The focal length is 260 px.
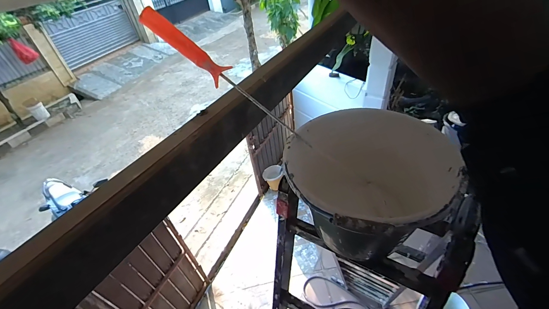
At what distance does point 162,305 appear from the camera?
82.44 inches

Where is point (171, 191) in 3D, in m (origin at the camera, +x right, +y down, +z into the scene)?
(-0.195, 0.071, 0.487)

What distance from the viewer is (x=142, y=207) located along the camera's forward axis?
436 millimetres

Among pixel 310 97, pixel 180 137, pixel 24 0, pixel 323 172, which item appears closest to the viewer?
pixel 180 137

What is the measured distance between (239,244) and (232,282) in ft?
1.347

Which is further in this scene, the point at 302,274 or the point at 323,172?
the point at 302,274

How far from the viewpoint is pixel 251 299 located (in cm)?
228.6

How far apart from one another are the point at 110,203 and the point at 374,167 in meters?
0.531

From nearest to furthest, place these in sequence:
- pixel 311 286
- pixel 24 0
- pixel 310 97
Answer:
pixel 24 0 < pixel 311 286 < pixel 310 97

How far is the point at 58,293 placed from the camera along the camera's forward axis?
1.193 feet

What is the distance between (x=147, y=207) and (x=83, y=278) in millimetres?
131

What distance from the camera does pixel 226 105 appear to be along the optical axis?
55.7 cm

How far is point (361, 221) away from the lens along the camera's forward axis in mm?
334

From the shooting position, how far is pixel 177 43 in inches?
16.55

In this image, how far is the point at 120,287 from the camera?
5.624 ft

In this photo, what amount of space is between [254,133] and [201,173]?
2.249 meters

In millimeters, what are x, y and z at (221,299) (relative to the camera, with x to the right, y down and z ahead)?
(-487, 1344, 2374)

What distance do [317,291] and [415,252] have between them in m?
1.674

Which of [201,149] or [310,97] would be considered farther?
[310,97]

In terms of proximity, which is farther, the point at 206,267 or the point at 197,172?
the point at 206,267

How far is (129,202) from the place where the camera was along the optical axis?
0.411m

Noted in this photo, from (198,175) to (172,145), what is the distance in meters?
0.094

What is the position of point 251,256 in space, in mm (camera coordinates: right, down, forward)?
(-230, 1039, 2618)
